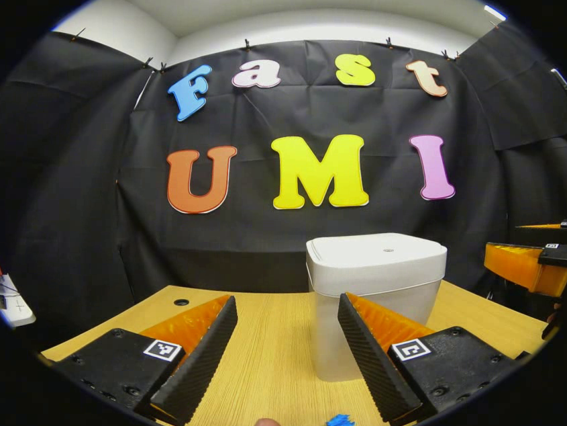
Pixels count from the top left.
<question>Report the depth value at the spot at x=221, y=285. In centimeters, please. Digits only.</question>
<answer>72.1</answer>
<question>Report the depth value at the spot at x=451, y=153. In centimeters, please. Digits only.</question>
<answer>63.0</answer>
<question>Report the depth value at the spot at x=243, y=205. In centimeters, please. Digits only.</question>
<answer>73.5</answer>
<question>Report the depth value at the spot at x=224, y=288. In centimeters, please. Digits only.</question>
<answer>72.0</answer>
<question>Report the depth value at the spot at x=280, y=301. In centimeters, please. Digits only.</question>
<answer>63.9</answer>
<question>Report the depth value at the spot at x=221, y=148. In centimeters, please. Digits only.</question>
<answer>74.3</answer>
